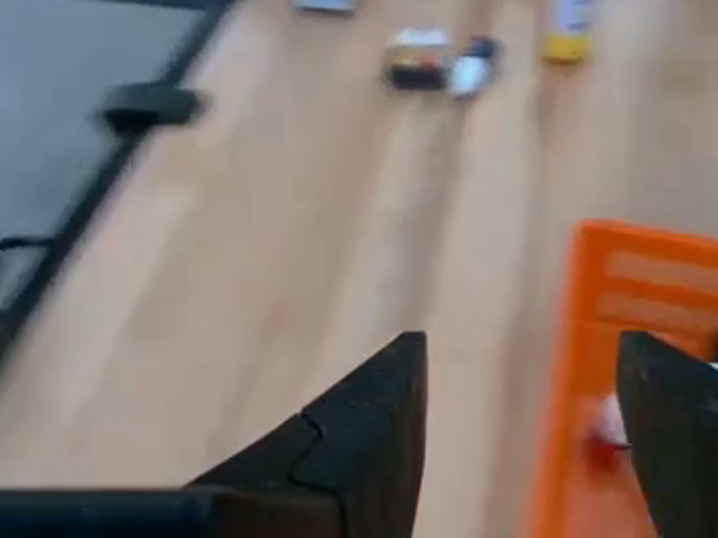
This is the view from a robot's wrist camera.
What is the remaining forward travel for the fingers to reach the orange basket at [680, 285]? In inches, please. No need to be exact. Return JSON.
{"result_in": 6}
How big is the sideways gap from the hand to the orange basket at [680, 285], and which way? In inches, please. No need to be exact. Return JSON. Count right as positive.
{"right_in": 3}
